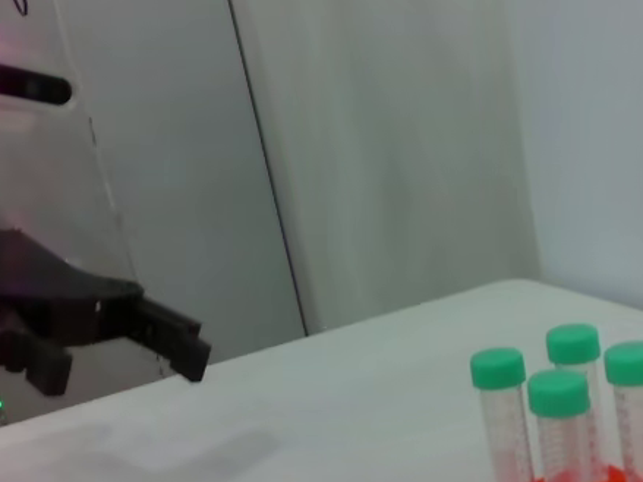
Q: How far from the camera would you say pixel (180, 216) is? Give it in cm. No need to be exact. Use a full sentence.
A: Pixel (180, 216) has a depth from the camera of 212 centimeters.
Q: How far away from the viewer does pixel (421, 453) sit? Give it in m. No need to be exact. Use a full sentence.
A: In camera coordinates, pixel (421, 453) has a depth of 0.58 meters.
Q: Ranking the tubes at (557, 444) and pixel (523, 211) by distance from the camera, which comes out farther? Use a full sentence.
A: Given the tubes at (557, 444) and pixel (523, 211), the farther one from the lens is pixel (523, 211).
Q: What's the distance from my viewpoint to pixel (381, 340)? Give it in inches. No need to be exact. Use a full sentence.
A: Pixel (381, 340) has a depth from the camera of 33 inches.
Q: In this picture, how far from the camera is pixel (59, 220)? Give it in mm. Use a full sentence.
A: Pixel (59, 220) appears at a camera distance of 2100 millimeters.
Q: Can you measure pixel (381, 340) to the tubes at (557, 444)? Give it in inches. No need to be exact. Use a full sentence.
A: The tubes at (557, 444) lies at a distance from pixel (381, 340) of about 19 inches.
